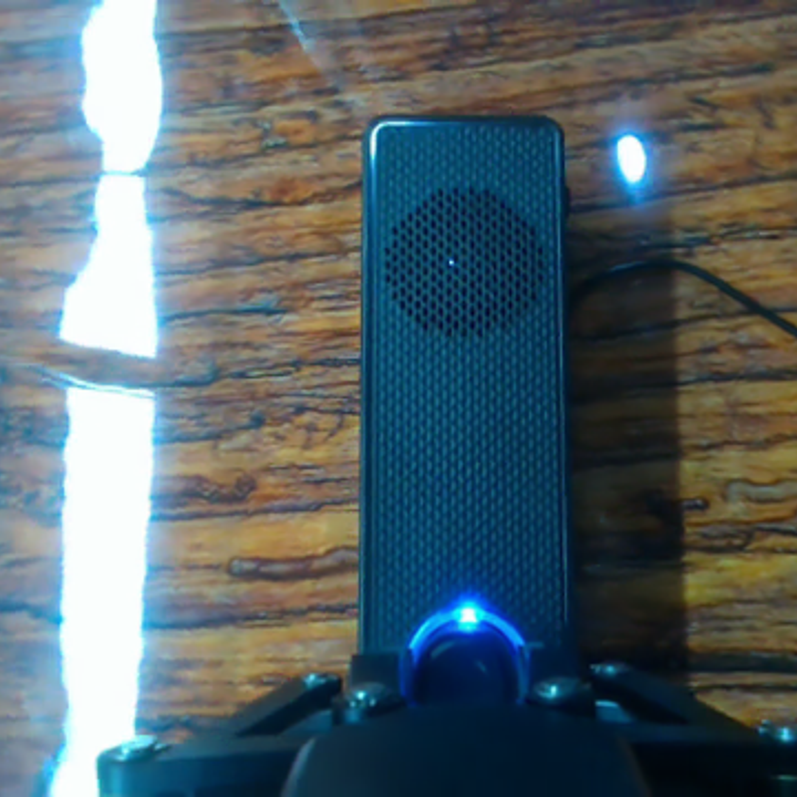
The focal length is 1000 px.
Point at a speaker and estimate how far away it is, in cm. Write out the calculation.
Pixel: (463, 543)
Endpoints: (466, 118), (466, 618)
Span in pixels = 618 - 118 = 500 px
True span ≈ 13.9 cm
Distance from the camera = focal length × true span / span in pixels = 1000 × 13.9 / 500 = 27.8 cm
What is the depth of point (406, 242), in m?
0.281
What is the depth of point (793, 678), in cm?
31.3
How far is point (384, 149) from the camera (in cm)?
28.5
